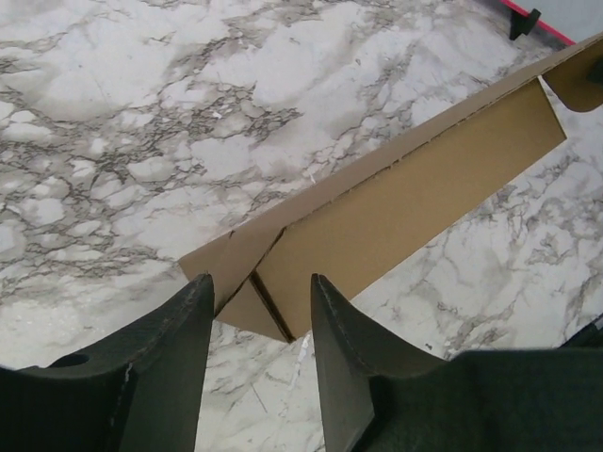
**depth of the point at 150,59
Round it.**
Roughly 37 cm

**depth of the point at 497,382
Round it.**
Roughly 3 cm

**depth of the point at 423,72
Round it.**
Roughly 51 cm

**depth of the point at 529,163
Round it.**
Roughly 28 cm

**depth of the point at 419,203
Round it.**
Roughly 24 cm

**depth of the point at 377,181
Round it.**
Roughly 23 cm

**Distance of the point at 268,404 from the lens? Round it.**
Roughly 37 cm

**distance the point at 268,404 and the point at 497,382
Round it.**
Roughly 37 cm

